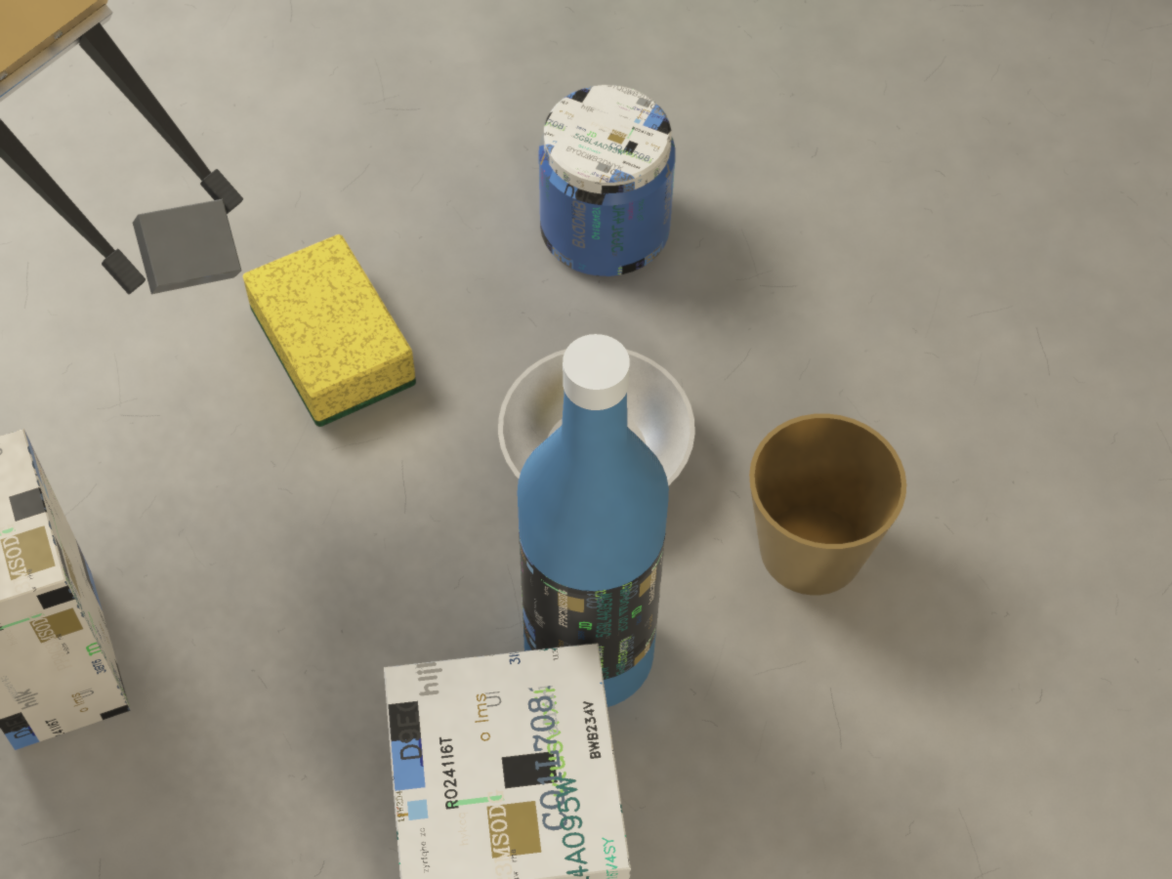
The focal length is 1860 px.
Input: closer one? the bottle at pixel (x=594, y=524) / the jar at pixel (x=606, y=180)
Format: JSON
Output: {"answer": "bottle"}
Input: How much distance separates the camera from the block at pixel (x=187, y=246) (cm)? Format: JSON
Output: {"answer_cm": 91.3}
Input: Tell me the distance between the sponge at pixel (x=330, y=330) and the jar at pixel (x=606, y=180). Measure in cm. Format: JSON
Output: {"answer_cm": 19.6}
